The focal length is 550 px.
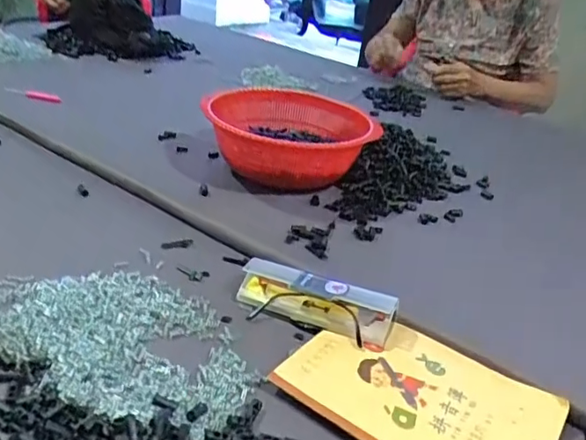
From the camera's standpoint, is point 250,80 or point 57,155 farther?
point 250,80

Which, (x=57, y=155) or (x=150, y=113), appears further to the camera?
(x=150, y=113)

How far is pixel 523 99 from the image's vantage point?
1.471 metres

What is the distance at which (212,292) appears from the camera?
566 mm

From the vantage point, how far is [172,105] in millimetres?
1289

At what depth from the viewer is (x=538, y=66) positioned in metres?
1.429

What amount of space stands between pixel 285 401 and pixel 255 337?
8.6cm

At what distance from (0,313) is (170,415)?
0.206 meters

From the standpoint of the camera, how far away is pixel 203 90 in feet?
4.146

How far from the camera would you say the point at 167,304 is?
1.752ft

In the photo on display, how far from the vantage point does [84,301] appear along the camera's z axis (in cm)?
51.2

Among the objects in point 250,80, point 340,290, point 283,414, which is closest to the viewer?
point 283,414

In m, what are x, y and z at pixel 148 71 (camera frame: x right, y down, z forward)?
(-0.321, -0.329, 1.226)

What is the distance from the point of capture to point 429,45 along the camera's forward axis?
1.582 meters

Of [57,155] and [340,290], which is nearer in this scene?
[340,290]

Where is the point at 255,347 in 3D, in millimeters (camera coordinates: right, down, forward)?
(-34, 117, 508)

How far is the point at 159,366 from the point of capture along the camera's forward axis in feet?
1.519

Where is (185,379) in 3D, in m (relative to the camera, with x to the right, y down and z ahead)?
(-0.089, 0.132, 0.455)

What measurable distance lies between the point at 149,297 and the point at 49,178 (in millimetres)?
307

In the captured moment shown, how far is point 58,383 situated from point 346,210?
0.414 meters

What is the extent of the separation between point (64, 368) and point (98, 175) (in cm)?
36.9

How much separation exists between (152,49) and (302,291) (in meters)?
0.967

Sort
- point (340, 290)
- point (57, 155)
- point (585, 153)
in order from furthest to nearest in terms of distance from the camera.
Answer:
point (585, 153) > point (57, 155) > point (340, 290)
